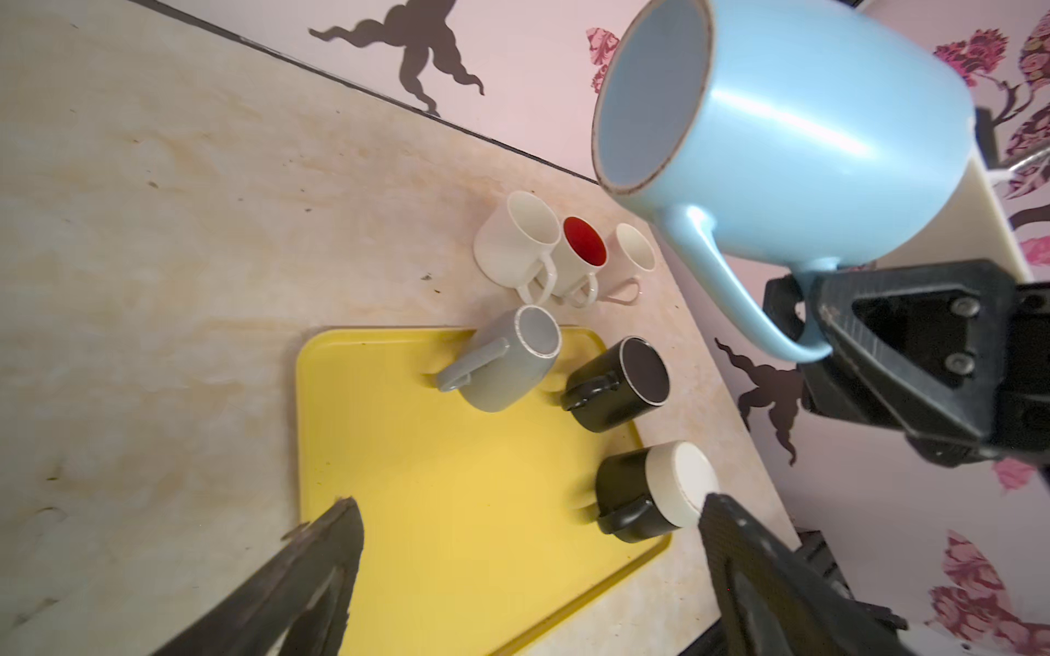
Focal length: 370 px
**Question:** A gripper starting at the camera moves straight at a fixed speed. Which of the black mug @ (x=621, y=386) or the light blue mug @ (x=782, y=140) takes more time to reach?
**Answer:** the black mug

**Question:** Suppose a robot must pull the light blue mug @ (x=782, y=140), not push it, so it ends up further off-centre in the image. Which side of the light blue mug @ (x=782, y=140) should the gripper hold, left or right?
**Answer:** right

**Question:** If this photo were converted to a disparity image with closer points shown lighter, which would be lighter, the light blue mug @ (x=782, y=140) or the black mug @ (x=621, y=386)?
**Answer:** the light blue mug

